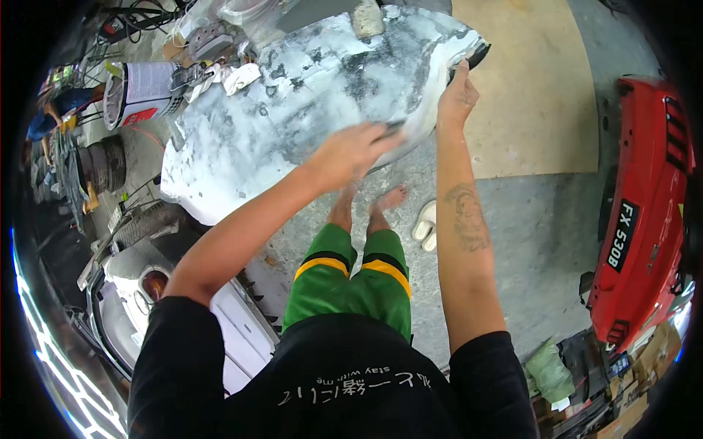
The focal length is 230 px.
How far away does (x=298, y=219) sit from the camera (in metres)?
1.403

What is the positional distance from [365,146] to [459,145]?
0.473ft

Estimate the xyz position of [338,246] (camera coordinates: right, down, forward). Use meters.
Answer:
(-0.069, 0.075, 0.739)

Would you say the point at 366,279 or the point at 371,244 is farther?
the point at 371,244

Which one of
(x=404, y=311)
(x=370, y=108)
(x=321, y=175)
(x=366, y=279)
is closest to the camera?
(x=321, y=175)

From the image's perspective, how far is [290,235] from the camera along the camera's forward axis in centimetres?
145.3

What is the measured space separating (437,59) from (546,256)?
69.43 inches

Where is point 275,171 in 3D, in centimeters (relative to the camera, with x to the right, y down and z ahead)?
(-17.5, -10.9, 43.7)

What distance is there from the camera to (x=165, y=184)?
0.516m

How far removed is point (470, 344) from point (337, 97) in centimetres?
42.7

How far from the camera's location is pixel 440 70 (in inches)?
12.07

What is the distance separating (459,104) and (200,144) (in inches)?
22.54

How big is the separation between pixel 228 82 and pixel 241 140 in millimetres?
139

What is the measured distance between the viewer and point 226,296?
1231 millimetres

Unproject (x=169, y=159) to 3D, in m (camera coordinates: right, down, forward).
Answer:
(-0.566, -0.193, 0.470)

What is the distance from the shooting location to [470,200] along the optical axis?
0.290m

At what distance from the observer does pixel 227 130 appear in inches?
16.02

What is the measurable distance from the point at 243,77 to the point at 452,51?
0.401 metres

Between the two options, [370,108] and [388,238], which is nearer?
[370,108]

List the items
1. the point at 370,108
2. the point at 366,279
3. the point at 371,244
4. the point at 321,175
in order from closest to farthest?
the point at 321,175
the point at 370,108
the point at 366,279
the point at 371,244

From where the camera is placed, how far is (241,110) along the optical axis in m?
0.381

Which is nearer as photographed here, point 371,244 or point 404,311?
point 404,311

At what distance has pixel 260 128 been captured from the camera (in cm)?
39.9
